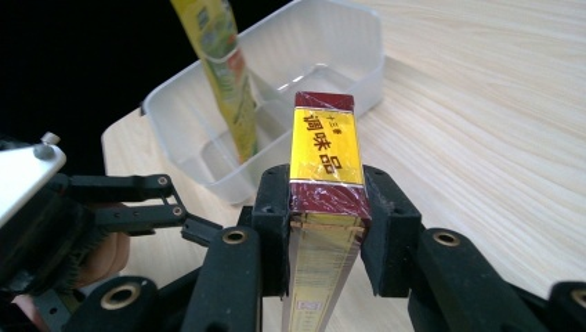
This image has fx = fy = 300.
Between the pouch seen at (221, 68) and the tray seen at (339, 42), the lens is nearest to the pouch.
Between the surface at (506, 194) and the surface at (390, 105), the nearer to the camera turns out to be the surface at (506, 194).
In camera coordinates, the surface at (51, 154) has a depth of 12.2 centimeters.
The estimated depth of the surface at (478, 181) from the camera is 24.6 centimeters.
Subtracting the depth of the surface at (31, 264) from that of the surface at (542, 244) gives 5.4 centimeters.
